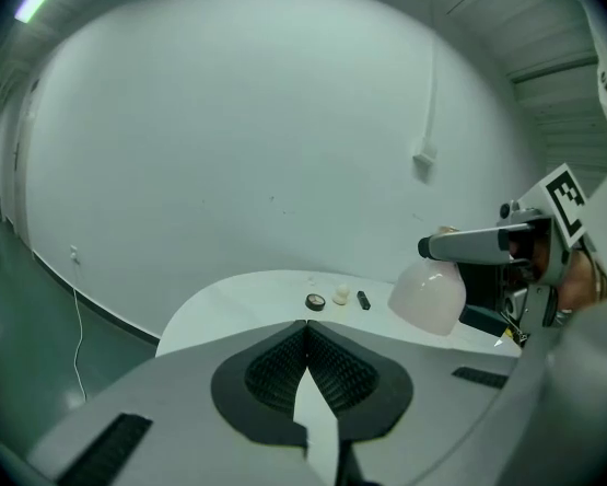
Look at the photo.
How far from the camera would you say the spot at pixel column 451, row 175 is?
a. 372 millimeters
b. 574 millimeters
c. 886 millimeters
b

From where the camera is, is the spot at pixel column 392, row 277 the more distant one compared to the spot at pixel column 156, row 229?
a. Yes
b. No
a

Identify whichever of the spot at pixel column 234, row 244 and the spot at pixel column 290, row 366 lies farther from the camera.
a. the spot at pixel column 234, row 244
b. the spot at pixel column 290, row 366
a

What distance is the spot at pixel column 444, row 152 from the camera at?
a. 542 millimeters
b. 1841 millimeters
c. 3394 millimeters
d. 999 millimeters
a

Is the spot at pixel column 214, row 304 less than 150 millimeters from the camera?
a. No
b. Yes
a

